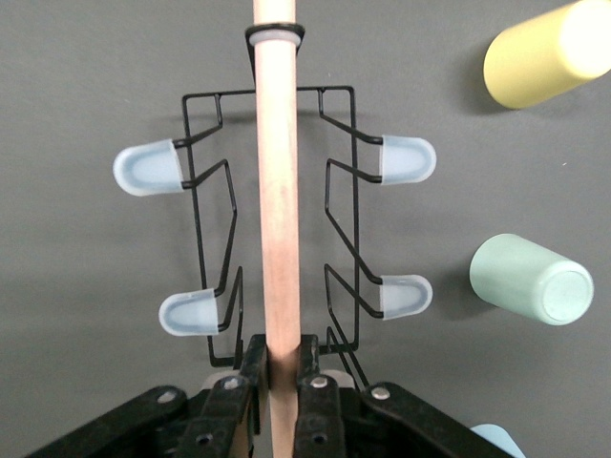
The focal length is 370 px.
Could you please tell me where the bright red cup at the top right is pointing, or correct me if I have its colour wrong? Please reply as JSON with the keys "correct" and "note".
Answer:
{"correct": false, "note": "The cup at the top right is yellow, not red."}
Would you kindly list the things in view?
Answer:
Wooden rod, wire rack, pastel cups, black gripper
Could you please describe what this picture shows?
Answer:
A black gripper reaches in from the bottom edge over a grey surface, with a pale wooden rod running up the middle in front of a black wire rack with translucent-tipped prongs, and pastel cups lying to the right.
Estimate the distance between the camera and the wooden rod handle at (278, 191).
Answer:
around 5.3 inches
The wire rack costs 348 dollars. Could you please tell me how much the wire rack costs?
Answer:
348 dollars
